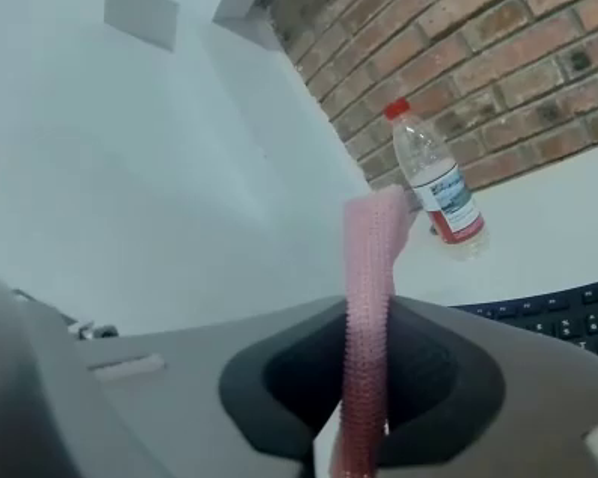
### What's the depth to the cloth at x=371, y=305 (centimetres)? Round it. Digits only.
9

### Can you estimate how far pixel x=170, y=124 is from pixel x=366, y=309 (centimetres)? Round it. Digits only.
56

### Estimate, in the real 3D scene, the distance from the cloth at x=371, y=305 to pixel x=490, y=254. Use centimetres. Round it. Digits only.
25

